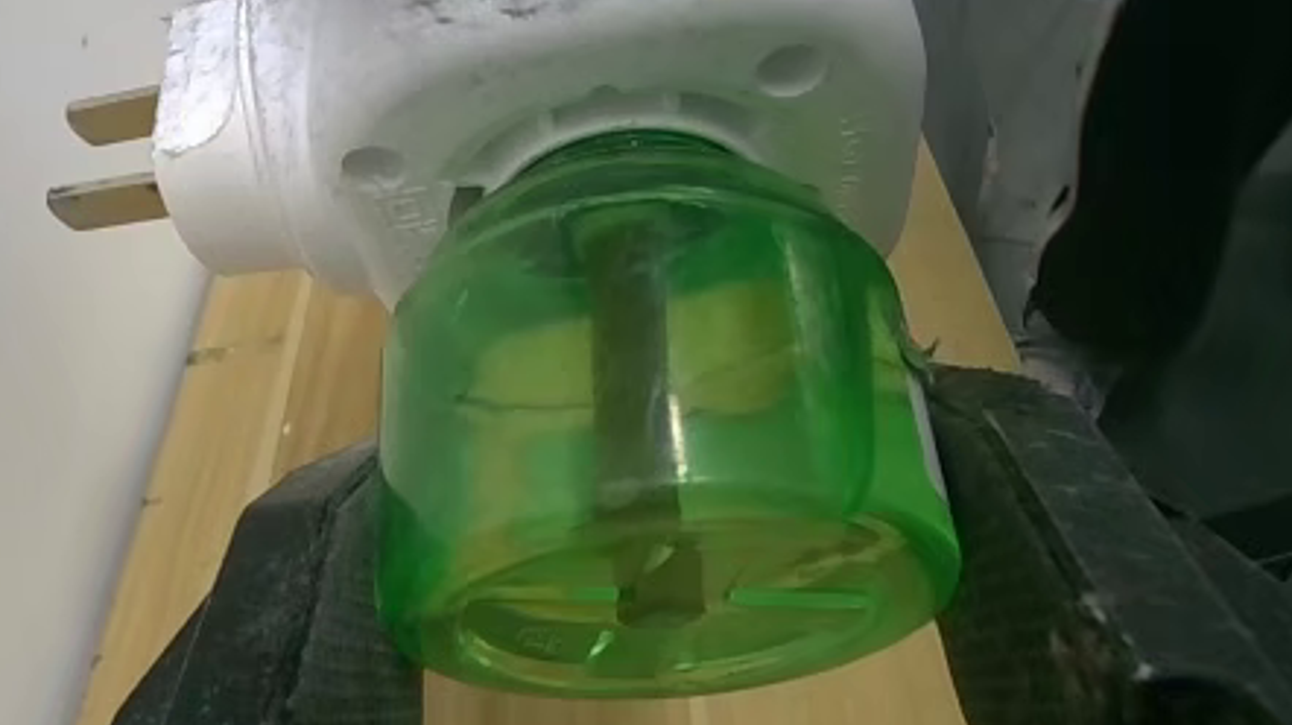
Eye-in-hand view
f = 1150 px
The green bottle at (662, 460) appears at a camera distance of 2.8 in.
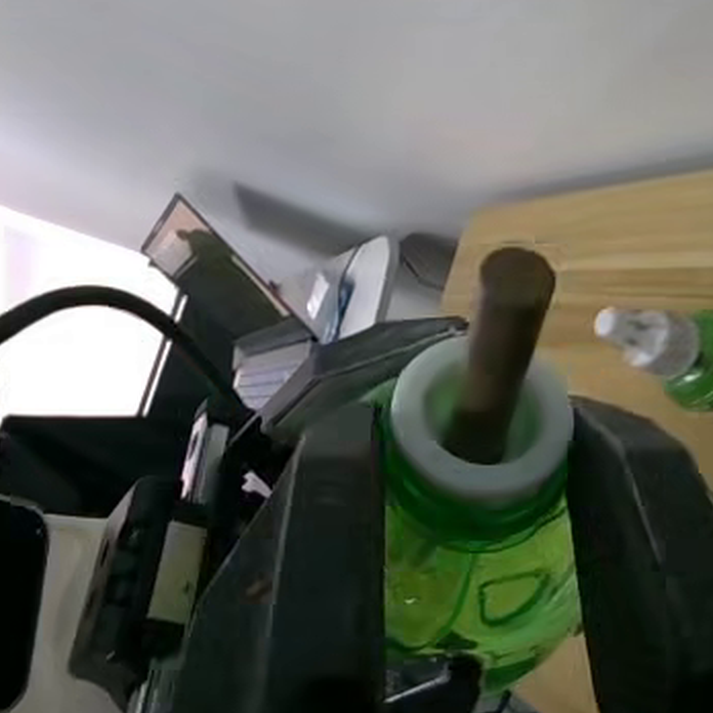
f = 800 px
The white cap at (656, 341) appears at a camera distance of 12.9 in.
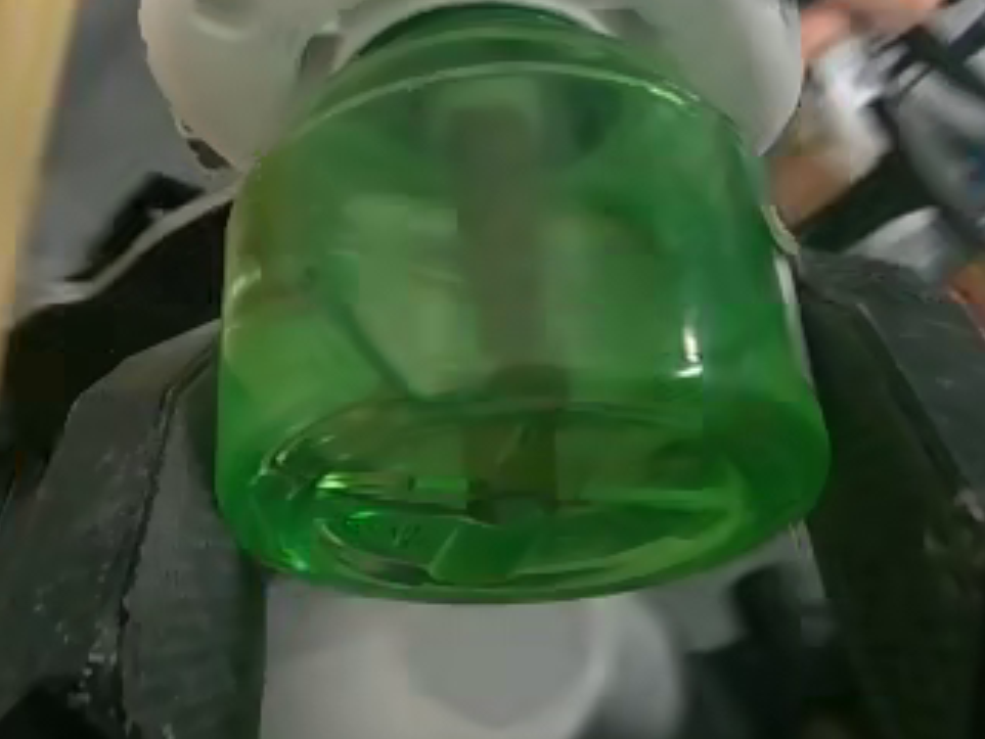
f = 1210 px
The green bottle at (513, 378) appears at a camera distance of 2.7 in.
